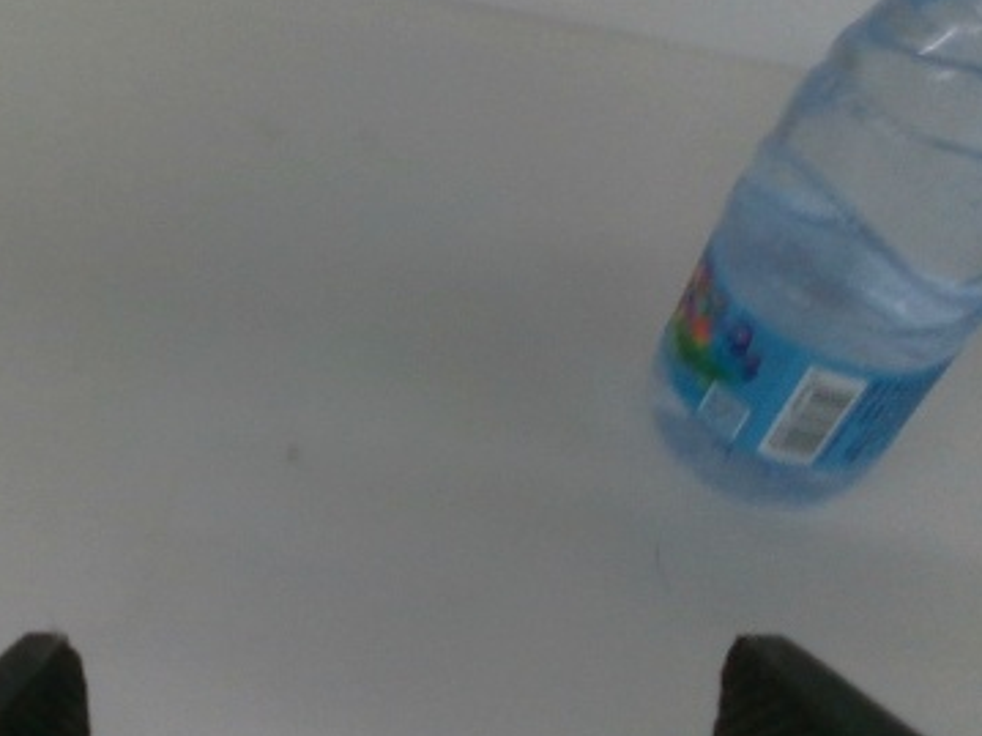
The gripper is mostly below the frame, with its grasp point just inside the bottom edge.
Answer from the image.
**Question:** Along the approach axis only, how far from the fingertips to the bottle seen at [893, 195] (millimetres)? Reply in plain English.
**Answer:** 161 mm from the fingertips.

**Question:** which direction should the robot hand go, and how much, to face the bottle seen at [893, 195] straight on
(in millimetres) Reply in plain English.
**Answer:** Shift it 109 mm to the right and 18 mm up.

